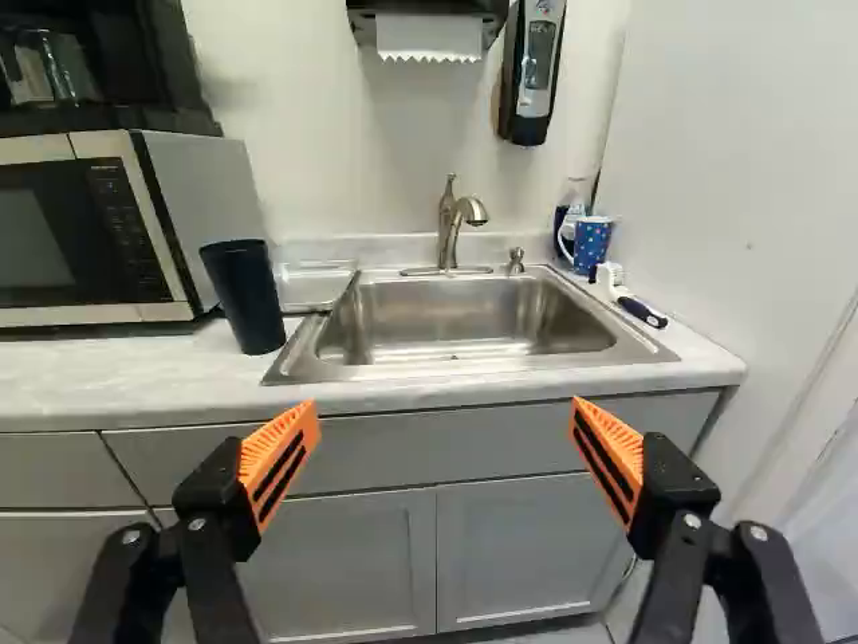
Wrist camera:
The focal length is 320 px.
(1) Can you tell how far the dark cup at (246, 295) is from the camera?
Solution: Around 48.1 centimetres
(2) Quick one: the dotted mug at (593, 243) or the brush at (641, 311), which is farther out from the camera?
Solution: The dotted mug
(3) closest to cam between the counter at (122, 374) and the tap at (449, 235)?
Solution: The counter
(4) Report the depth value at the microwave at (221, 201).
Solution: Around 65.0 centimetres
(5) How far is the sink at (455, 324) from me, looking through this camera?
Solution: Around 90.5 centimetres
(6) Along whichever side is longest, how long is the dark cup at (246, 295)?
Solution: Around 18.7 centimetres
